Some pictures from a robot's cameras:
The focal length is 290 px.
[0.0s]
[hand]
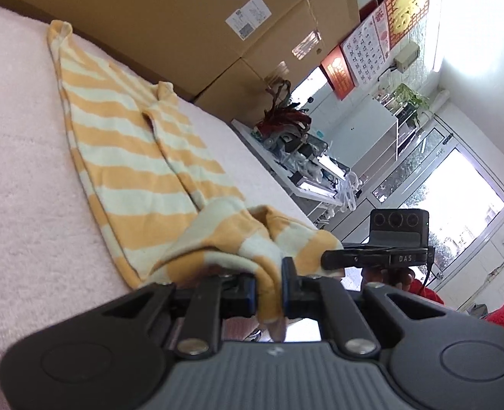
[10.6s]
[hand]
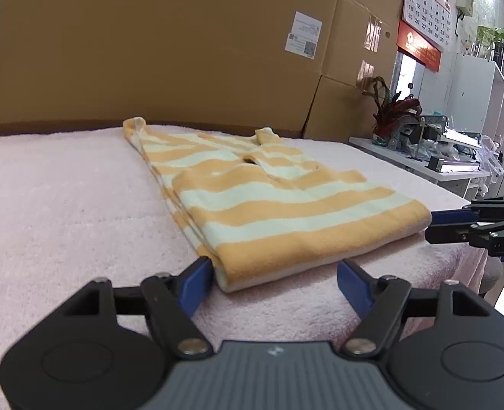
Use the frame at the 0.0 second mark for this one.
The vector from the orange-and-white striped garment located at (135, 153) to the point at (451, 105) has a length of 253.4 centimeters.
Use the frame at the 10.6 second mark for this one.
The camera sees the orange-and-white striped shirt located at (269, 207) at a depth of 20.5 centimeters.
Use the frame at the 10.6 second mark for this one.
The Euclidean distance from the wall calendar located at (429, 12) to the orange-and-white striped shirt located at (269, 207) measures 100.5 centimeters.
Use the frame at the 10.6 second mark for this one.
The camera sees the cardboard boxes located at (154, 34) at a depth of 39.4 centimeters.
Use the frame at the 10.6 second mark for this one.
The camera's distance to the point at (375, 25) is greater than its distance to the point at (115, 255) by 42.8 centimeters.
